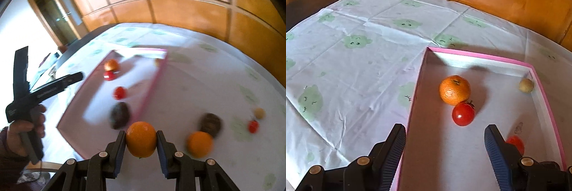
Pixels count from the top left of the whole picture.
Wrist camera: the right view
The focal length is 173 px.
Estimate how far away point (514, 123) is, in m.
0.22
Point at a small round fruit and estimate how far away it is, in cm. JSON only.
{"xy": [526, 84], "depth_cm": 25.0}
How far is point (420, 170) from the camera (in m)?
0.16
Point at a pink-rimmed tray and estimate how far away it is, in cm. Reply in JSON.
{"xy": [547, 107], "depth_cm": 21.1}
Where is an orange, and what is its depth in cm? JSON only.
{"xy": [454, 90], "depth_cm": 20.3}
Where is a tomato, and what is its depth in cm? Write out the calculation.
Location: (463, 114)
Opposite edges: (463, 101), (463, 126)
Size in pixels = 126 − 101 = 25 px
Real size ≈ 2.9 cm
Distance from the camera = focal length × real size ÷ size in pixels = 173 × 2.9 ÷ 25 = 20.1 cm
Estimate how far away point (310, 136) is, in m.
0.16
